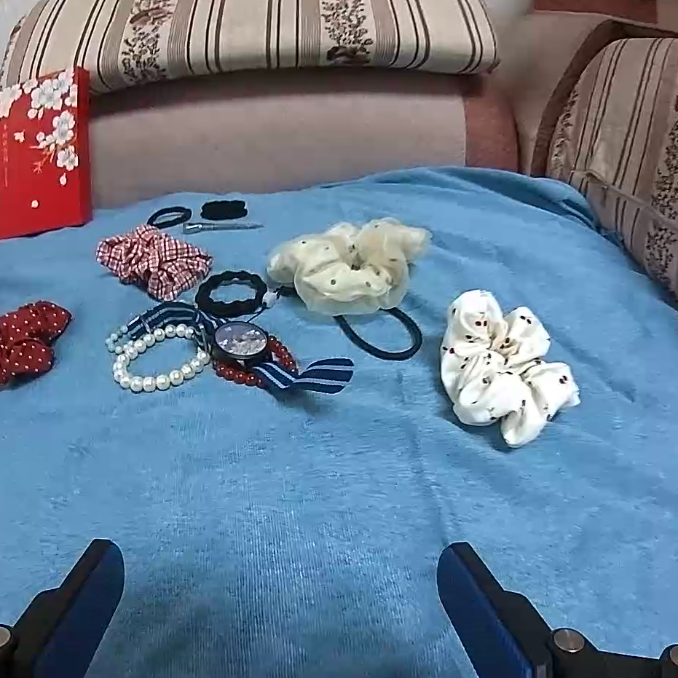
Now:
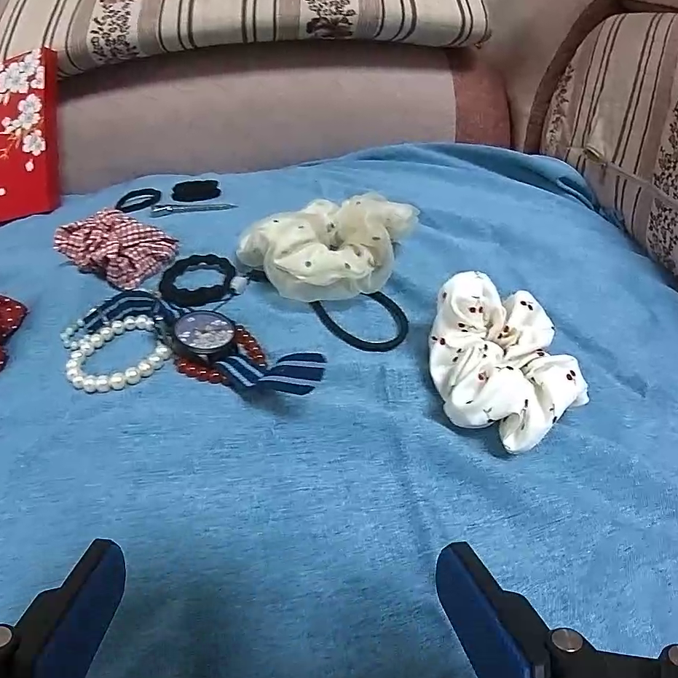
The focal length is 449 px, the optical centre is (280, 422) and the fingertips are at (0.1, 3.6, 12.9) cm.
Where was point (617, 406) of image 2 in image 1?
[608, 409]
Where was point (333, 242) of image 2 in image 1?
[354, 262]
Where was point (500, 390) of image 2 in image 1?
[501, 392]
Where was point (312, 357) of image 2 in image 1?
[341, 362]
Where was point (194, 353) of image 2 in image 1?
[232, 359]
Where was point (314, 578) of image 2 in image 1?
[342, 548]
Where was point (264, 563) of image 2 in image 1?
[299, 535]
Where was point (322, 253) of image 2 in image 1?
[345, 272]
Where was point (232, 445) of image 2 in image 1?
[268, 438]
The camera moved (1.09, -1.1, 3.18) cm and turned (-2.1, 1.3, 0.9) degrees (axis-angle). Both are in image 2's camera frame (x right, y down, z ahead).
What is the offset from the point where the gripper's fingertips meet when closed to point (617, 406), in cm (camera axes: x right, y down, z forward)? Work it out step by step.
Same point in image 1: (608, 409)
Lens distortion: large, but it mostly cancels out here
Corrected for the turn = (608, 409) rotated by (2.1, -1.3, -0.9) degrees = (593, 388)
Disparity in x = 593 - 617 = -24 px
Pixels from centre = 593 - 280 = 313 px
Depth = (focal length * move right - pixels from centre * move ahead) / disparity = (449 * 1.09 - 313 * 3.18) / (-24) = (489.41 - 995.34) / (-24) = -505.93 / (-24) = 21.1 cm
Right of the camera ~ 20.1 cm
Down from the camera ~ -1.0 cm
From the fingertips = (right, down, depth) - fingertips = (20.1, -1.0, 21.1) - (0.1, 3.6, 12.9) = (20.0, -4.6, 8.2) cm
If I closed now, would that point be between the fingertips? no
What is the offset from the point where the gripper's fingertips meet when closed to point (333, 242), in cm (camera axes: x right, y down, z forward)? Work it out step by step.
Same point in image 1: (354, 262)
Lens distortion: small
Corrected for the turn = (354, 262) rotated by (2.1, -1.3, -0.9) degrees = (342, 243)
Disparity in x = 342 - 333 = 9 px, too small to triangulate
Estimated depth ~ 28.8 cm
Right of the camera ~ 3.6 cm
Down from the camera ~ -12.3 cm
From the fingertips = (right, down, depth) - fingertips = (3.6, -12.3, 28.8) - (0.1, 3.6, 12.9) = (3.5, -15.9, 15.9) cm
If I closed now, would that point be between the fingertips? no
